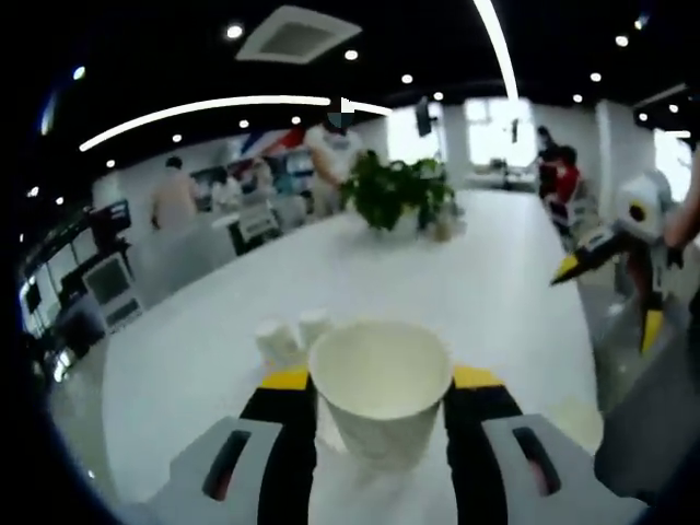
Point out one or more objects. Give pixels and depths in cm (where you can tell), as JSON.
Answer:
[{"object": "white paper cup", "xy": [380, 385]}, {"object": "potted plant", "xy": [397, 191], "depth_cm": 66.1}]

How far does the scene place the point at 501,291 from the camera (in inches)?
17.86

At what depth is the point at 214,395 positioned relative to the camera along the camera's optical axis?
0.911 ft

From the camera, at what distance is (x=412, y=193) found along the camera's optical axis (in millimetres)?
694

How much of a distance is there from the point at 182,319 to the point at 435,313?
68.6cm

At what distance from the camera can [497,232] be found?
0.787 m

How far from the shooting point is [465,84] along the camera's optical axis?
11.038ft

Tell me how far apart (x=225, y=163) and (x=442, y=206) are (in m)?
5.005

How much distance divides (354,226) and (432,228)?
42.4 cm

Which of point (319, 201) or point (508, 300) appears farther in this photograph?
point (319, 201)

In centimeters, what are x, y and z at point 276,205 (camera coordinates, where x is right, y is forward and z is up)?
(-117.6, 251.9, 76.3)

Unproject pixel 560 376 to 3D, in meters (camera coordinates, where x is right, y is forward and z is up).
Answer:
(0.269, 0.230, -0.156)

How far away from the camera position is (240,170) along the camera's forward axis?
4.085 meters

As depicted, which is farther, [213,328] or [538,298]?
[213,328]

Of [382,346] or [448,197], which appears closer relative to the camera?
[382,346]

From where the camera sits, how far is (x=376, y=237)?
88.0cm

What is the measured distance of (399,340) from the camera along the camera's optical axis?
0.117m

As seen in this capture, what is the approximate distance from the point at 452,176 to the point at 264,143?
4558mm
